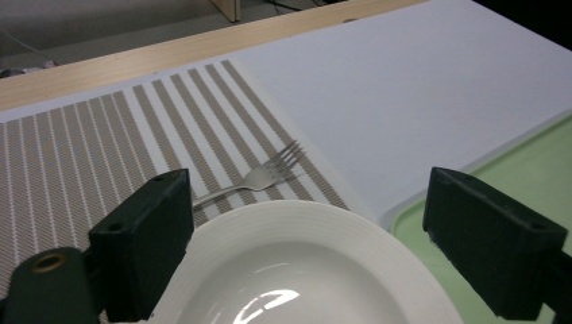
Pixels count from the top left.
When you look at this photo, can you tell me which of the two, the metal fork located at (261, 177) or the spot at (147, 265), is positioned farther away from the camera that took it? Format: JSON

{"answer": "metal fork located at (261, 177)"}

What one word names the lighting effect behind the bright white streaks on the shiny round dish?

Reflection

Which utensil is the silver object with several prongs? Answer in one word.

Fork

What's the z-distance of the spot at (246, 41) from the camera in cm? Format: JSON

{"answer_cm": 45.0}

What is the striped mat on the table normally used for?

It is used to protect the table and set a place for a meal.

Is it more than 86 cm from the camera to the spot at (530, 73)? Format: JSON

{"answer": false}

